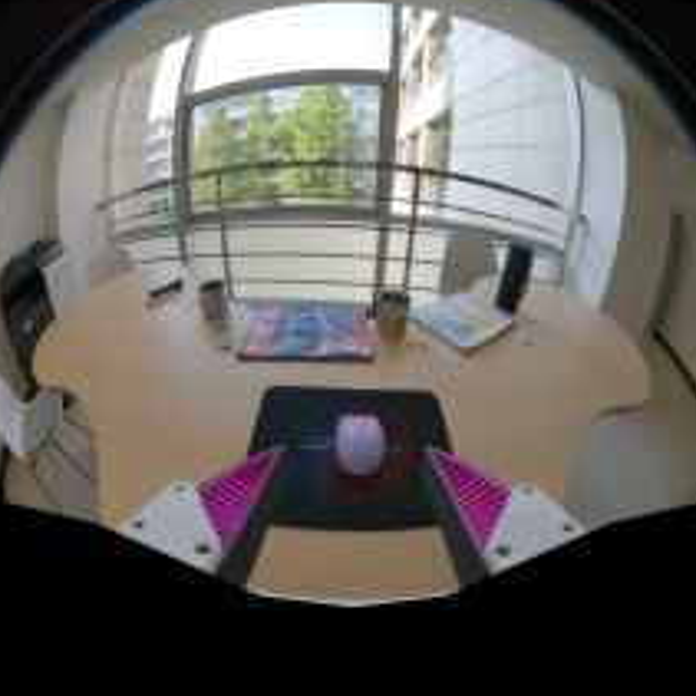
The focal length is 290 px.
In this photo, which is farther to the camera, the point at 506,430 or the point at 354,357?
the point at 354,357

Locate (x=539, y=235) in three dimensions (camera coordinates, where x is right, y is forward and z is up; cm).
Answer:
(151.0, 178.1, 88.7)

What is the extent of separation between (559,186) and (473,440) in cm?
257.3

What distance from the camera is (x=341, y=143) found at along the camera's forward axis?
1.53 metres

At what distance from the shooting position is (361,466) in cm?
35.1

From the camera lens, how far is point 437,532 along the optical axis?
0.29 metres

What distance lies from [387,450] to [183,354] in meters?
0.47

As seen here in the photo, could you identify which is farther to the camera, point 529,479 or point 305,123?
point 305,123

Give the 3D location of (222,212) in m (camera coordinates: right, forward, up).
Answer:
(-0.895, 1.751, 0.957)

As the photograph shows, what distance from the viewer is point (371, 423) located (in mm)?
403

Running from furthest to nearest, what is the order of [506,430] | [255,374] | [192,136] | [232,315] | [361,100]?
[192,136]
[361,100]
[232,315]
[255,374]
[506,430]

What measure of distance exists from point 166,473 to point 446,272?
58.37 inches

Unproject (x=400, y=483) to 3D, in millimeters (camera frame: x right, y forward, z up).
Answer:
(71, 358, -184)

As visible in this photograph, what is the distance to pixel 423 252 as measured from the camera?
187.7 centimetres

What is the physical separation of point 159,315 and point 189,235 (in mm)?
1574

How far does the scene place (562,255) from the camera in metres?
1.76

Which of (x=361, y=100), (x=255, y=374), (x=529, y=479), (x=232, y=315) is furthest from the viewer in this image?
(x=361, y=100)

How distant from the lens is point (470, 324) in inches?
27.12

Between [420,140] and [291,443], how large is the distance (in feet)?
7.06

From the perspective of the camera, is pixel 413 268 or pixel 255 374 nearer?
pixel 255 374

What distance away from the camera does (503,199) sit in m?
1.76

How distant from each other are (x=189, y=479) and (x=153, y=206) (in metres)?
2.38

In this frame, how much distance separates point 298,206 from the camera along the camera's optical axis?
1770mm
